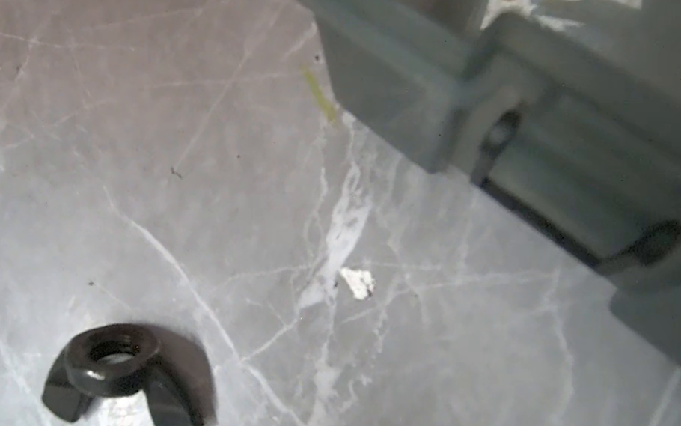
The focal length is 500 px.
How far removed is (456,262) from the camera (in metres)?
0.113

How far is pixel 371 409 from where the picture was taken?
0.106 meters

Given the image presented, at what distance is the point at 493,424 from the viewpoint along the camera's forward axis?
0.104m

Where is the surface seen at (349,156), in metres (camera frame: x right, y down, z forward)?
(0.001, -0.012, 0.120)

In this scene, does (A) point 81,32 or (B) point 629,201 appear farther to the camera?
(A) point 81,32

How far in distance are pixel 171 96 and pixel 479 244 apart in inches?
3.21

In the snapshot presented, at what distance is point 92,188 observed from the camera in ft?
0.405

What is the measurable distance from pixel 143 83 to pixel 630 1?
0.111 meters

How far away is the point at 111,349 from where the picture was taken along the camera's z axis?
0.106m

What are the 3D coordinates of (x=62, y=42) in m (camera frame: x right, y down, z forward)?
(-0.079, -0.045, 0.135)

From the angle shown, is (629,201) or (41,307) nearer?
(629,201)

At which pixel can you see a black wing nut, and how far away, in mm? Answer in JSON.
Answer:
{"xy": [124, 378], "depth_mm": 94}

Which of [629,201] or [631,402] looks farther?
[631,402]

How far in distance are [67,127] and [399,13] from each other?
0.323 feet

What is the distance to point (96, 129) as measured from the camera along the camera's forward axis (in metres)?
0.128

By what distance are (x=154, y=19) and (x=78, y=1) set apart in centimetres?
2.5

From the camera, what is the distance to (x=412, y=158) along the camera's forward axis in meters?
0.113

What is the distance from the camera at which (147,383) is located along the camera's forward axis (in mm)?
98
